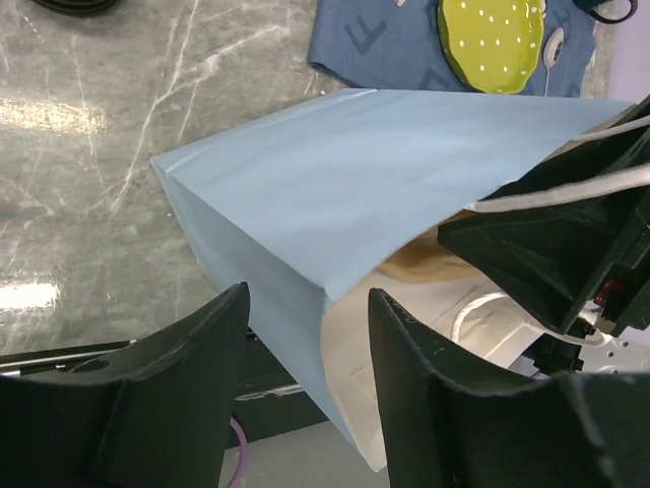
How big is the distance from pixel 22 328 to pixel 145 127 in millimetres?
199

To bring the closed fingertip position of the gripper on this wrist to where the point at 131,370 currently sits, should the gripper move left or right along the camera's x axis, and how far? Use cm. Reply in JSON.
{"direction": "left", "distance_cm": 2.9}

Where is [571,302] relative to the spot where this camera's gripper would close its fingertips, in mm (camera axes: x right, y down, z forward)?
(118, 8, 29)

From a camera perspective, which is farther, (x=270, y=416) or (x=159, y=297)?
(x=270, y=416)

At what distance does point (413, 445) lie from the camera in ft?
0.25

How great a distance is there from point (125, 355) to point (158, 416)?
1.7 centimetres

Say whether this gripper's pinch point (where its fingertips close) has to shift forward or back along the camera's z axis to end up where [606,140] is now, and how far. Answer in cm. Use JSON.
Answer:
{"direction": "forward", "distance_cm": 3.5}

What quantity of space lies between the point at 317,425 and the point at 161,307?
0.779 feet

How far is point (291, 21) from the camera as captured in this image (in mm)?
408

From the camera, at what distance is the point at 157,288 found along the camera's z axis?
0.38 m

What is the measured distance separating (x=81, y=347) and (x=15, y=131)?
18.7 cm

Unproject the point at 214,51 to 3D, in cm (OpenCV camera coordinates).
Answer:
(-10.3, -18.5, 37.5)

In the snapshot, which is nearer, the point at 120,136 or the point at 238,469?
the point at 120,136

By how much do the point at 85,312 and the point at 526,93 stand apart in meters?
0.64

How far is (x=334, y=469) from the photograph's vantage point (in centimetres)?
50.0

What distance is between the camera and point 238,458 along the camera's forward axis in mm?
432

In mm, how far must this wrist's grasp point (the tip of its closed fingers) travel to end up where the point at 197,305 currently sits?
278

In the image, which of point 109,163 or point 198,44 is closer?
point 109,163

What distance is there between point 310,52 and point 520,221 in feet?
1.05

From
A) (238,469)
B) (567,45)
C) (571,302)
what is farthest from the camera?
(567,45)

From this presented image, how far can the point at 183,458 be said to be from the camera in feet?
0.27

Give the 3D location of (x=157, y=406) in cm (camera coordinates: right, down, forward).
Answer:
(-3.0, 2.8, 7.1)

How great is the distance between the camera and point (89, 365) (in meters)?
0.07

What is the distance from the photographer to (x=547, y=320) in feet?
0.62

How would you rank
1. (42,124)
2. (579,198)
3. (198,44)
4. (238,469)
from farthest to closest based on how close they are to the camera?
(238,469)
(198,44)
(42,124)
(579,198)

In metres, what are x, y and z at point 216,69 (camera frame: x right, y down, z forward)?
(-0.102, -0.169, 0.378)

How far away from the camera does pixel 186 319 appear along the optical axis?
105 mm
